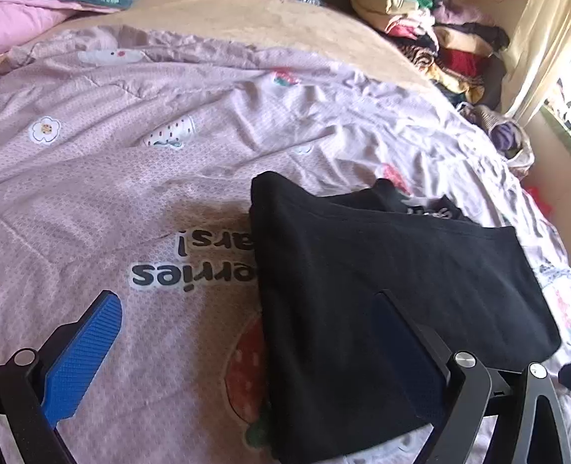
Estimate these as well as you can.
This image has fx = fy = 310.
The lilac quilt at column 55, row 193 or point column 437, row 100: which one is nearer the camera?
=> lilac quilt at column 55, row 193
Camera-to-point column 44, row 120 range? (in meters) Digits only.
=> 0.236
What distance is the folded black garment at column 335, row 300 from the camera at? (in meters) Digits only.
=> 0.211
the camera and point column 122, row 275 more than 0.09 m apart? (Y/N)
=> Y
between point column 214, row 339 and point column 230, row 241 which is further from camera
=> point column 230, row 241
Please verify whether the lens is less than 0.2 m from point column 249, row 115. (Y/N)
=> N
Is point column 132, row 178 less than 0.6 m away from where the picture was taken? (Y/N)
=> Y
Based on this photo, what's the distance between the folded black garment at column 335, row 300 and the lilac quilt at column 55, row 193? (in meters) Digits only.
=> 0.239
